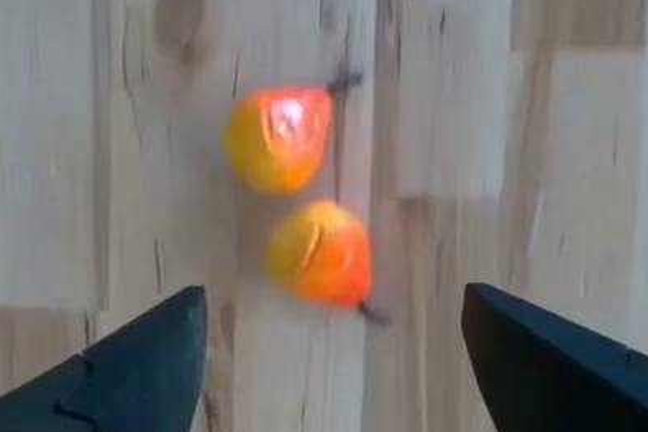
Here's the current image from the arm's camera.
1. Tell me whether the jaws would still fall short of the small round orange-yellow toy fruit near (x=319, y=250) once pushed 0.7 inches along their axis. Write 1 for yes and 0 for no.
1
